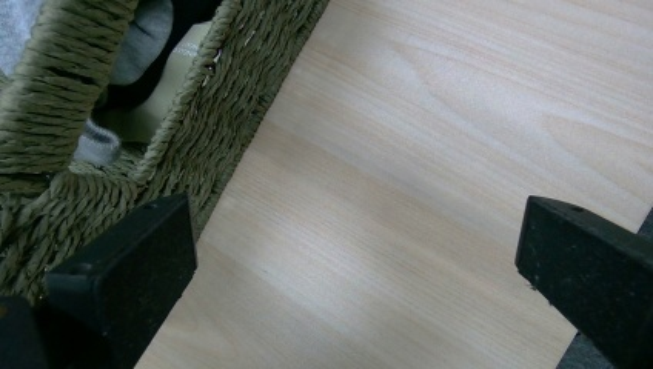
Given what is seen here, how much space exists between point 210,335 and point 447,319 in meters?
0.133

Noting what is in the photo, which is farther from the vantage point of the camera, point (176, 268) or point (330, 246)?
point (330, 246)

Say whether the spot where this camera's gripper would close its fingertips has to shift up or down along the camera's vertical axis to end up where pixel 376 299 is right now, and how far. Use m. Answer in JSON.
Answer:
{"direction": "down", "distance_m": 0.054}

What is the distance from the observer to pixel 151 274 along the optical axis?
7.0 centimetres

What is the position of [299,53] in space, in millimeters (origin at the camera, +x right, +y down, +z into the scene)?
(-15, -76, 193)

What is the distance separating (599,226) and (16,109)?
141 mm

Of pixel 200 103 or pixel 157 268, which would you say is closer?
pixel 157 268

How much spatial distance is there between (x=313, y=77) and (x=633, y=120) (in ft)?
0.517

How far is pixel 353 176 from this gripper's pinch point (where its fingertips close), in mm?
71

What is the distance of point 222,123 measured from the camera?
16.1 centimetres

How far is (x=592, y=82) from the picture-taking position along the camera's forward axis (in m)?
0.159

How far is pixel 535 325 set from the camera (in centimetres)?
15.7

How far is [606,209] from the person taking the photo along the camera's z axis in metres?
0.154

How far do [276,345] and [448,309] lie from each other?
0.095 m

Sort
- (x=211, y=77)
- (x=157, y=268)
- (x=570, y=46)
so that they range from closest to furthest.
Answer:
(x=157, y=268)
(x=211, y=77)
(x=570, y=46)

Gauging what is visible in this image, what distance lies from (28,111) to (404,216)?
15.2 cm

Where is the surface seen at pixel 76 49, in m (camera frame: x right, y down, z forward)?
(-0.066, -0.036, 0.088)

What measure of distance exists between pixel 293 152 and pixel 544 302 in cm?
14.6

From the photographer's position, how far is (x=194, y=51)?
0.182 m

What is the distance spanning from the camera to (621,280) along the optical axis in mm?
63

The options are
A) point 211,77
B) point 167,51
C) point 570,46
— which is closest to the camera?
point 211,77

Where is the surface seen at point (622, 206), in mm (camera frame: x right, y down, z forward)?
(137, 10, 153)

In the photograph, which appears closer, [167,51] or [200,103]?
[200,103]

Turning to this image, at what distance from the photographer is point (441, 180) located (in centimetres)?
17.2

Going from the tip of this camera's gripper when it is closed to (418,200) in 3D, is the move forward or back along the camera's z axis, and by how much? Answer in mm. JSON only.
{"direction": "forward", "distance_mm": 61}

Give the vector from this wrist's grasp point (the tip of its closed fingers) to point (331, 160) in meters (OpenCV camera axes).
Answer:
(-0.006, -0.020, 0.073)

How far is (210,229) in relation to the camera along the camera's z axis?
0.655 feet
